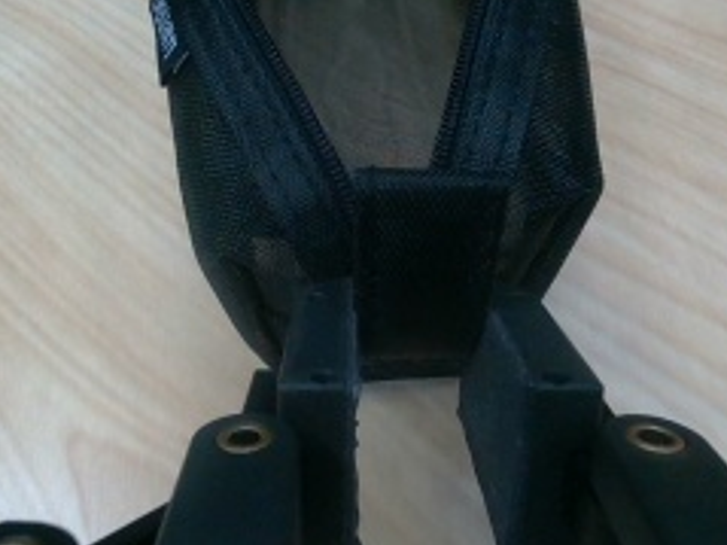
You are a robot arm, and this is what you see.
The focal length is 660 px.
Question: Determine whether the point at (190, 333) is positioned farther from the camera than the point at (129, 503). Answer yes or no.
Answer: yes

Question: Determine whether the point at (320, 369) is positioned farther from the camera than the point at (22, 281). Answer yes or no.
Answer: no

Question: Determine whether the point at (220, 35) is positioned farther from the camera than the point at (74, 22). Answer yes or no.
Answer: no

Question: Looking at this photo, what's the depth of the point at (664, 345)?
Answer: 15.5 centimeters

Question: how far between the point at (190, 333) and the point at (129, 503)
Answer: 4.2 centimeters

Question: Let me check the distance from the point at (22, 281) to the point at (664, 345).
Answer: 16.1 centimeters

